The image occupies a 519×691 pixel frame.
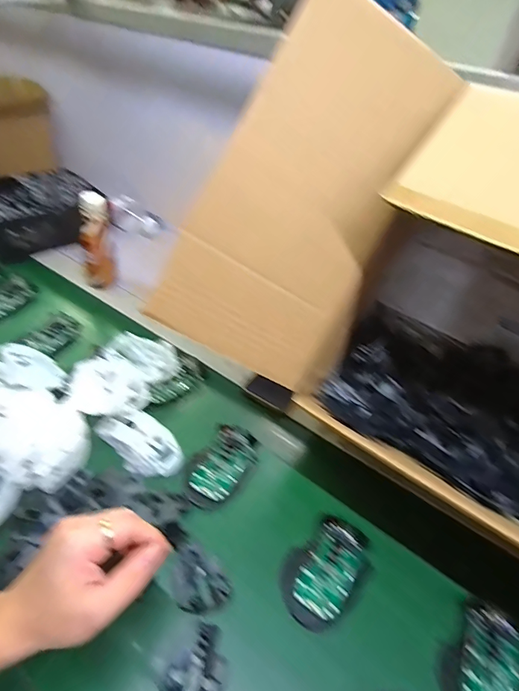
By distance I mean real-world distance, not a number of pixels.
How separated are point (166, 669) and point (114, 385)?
32.1 cm

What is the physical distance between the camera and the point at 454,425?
470 mm

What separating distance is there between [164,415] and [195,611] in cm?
25.6

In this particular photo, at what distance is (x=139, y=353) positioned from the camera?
0.64 m

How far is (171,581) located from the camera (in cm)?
42.8

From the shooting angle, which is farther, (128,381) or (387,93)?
(128,381)

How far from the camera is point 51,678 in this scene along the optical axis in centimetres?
35.2

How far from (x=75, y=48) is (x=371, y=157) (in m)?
0.72

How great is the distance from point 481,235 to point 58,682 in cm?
50.1

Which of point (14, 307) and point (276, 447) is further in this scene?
point (14, 307)

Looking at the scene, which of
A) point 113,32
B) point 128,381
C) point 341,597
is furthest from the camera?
point 113,32

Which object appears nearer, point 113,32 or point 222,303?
point 222,303

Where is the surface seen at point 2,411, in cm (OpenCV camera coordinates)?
(-30.3, 7.8, 49.6)

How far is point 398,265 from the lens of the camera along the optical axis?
1.857ft

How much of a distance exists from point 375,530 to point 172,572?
0.794 feet

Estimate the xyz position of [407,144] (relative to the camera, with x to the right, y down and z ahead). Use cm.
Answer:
(13.9, -18.9, 42.3)

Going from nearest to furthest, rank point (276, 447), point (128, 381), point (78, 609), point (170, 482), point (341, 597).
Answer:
point (78, 609) → point (341, 597) → point (170, 482) → point (128, 381) → point (276, 447)

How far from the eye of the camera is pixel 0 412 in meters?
0.50

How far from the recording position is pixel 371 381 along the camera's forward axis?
1.729 ft

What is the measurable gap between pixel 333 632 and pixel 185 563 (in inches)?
6.87

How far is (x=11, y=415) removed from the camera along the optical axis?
0.50 metres

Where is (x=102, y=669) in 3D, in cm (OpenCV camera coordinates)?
(-13.7, 28.2, 36.7)

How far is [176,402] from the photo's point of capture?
61.3cm
